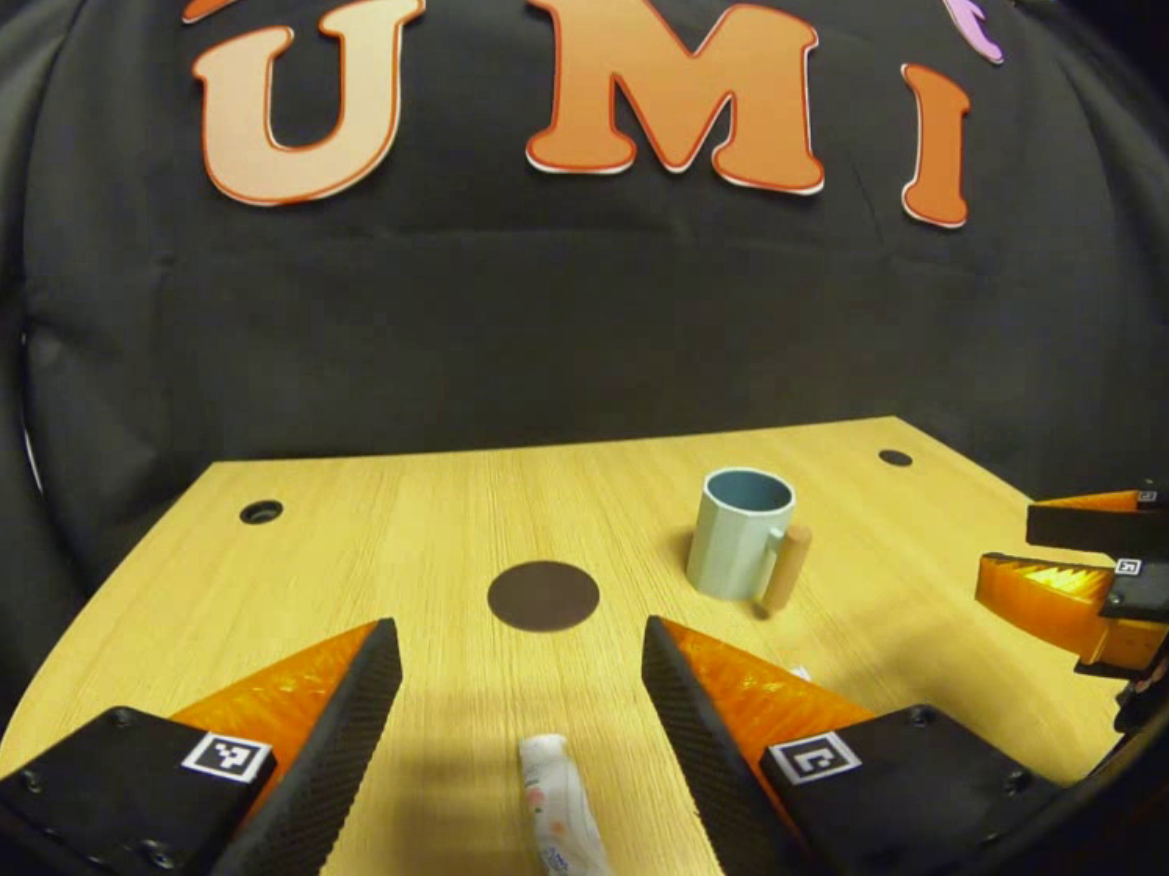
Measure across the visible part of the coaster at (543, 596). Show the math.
Physical size ≈ 9.2 cm
Opposite edges: (487, 596), (600, 596)
Size in the image = 600 - 487 = 113 px
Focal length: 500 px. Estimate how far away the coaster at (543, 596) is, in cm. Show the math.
Distance = focal length · physical size / size in the image = 500 · 9.2 / 113 = 40.7 cm
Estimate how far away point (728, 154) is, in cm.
49.9
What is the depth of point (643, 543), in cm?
45.1
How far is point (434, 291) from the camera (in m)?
0.556
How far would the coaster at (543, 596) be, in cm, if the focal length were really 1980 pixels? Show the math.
Distance = focal length · physical size / size in the image = 1980 · 9.2 / 113 = 161.2 cm
